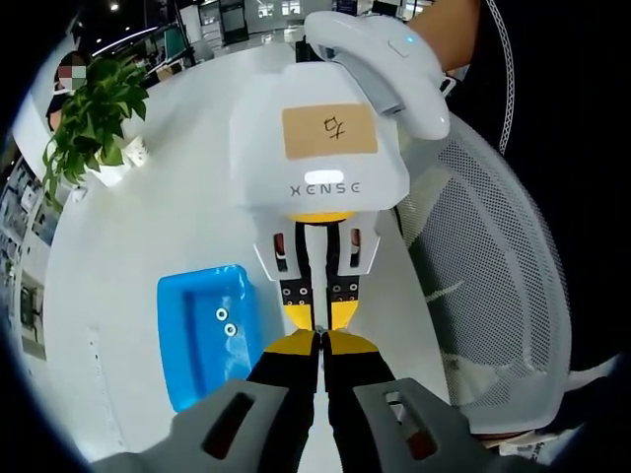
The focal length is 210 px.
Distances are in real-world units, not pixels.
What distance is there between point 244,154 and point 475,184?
0.271 metres

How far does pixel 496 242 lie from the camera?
0.605 feet

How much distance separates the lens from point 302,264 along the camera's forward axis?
14.3 centimetres

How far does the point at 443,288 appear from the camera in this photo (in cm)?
24.7

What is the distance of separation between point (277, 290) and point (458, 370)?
0.272 meters

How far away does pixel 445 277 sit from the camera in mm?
247

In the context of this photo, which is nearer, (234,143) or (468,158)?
(234,143)

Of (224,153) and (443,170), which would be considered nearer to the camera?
(443,170)

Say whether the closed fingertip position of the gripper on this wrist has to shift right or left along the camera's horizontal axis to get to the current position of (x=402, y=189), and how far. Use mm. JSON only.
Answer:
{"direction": "right", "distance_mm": 22}

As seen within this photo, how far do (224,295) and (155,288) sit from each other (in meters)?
0.129

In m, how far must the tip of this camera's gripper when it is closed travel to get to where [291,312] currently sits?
0.042

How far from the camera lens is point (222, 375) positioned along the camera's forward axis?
19.0cm

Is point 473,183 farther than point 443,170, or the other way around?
point 443,170

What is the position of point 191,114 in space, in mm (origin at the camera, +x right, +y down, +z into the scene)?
(-384, -370, 459)

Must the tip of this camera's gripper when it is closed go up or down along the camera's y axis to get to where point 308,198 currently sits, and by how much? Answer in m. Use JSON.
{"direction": "up", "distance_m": 0.069}

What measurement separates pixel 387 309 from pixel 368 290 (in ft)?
0.116

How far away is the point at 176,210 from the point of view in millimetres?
300

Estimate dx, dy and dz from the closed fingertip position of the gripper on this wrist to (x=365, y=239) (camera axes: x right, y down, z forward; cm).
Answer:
(2.7, -5.7, 2.1)

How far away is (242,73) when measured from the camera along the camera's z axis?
0.608m

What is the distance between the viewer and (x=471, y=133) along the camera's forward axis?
0.594 feet

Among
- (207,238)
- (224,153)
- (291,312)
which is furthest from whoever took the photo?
(224,153)

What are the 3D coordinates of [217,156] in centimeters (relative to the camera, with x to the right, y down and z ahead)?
(-20.3, -16.2, 35.7)

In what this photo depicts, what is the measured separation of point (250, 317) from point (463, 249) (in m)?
0.276

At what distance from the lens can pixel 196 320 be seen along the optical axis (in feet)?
0.722

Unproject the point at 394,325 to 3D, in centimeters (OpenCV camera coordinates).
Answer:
(9.1, 10.6, 22.4)

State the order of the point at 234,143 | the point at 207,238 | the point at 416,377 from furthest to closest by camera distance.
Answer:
1. the point at 207,238
2. the point at 416,377
3. the point at 234,143

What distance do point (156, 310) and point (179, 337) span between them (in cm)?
7.3
